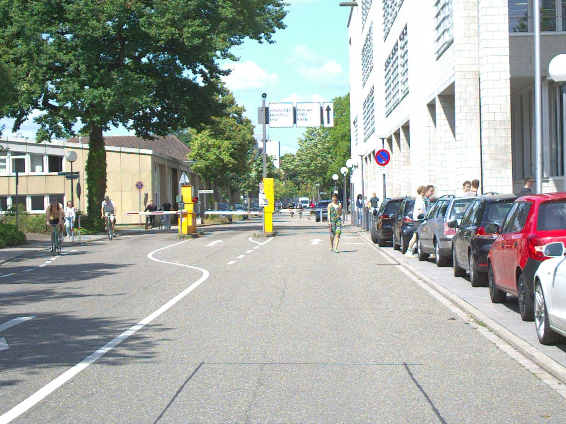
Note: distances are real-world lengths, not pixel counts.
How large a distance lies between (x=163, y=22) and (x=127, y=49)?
8.71 meters

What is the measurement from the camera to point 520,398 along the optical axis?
9.54m

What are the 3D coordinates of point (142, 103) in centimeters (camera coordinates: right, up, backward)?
(-647, 497, -5560)

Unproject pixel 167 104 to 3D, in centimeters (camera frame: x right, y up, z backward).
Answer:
(-606, 561, -6321)

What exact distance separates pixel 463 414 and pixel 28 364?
468cm

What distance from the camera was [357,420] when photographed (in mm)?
8548

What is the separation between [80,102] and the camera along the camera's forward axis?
181ft

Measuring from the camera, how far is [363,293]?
2009cm

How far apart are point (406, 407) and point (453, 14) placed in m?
31.4

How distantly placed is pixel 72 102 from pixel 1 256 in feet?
66.3

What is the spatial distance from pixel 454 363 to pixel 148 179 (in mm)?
67612

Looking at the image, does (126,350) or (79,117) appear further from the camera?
(79,117)

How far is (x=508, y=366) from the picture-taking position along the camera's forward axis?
37.3ft

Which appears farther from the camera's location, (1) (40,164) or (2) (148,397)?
(1) (40,164)

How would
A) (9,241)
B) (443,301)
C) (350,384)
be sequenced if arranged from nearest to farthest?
1. (350,384)
2. (443,301)
3. (9,241)

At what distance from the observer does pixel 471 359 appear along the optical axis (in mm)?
11825

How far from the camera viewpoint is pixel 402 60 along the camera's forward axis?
2458 inches

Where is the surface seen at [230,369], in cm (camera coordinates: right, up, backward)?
(-49, -144, -1121)

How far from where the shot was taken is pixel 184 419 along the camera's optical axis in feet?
28.5

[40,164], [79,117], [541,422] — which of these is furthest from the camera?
[40,164]

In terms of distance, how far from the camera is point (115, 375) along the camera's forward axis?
35.7ft

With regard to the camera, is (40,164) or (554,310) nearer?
(554,310)

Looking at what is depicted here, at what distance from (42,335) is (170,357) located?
8.54ft
